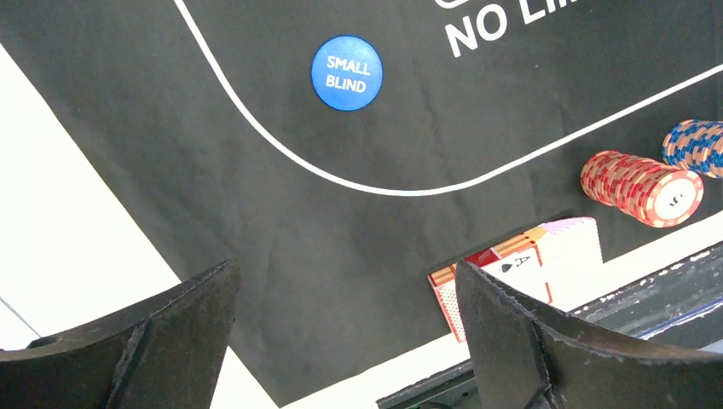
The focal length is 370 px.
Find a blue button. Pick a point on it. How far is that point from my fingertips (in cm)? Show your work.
Where the fingertips would meet: pixel (347, 267), depth: about 14.8 cm
Blue button: pixel (347, 72), depth: about 24.8 cm
Ahead = object depth - fingertip depth = 24.8 - 14.8 = 10.0 cm
Right of the fingertips: about -0.5 cm
Down from the fingertips: about -11.6 cm
Total distance = sqrt(ahead^2 + right^2 + down^2) = sqrt(10.0^2 + (-0.5)^2 + (-11.6)^2) = 15.3 cm
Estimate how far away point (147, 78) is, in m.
0.239
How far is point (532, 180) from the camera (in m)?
0.296
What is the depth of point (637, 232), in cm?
32.6
